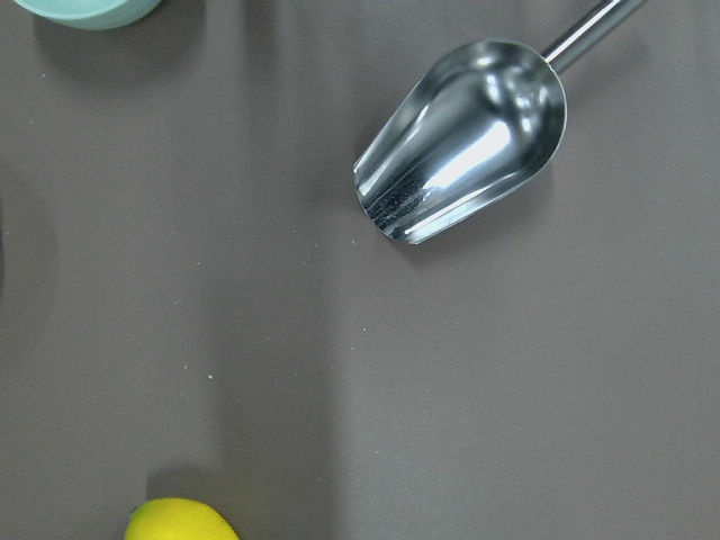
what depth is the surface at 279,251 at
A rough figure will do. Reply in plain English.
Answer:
The surface at 279,251 appears at a camera distance of 38 cm.
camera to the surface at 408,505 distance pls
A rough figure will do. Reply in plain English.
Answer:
The distance from the camera to the surface at 408,505 comes out to 37 cm.
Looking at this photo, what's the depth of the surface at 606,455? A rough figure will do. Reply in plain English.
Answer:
In this image, the depth of the surface at 606,455 is roughly 36 cm.
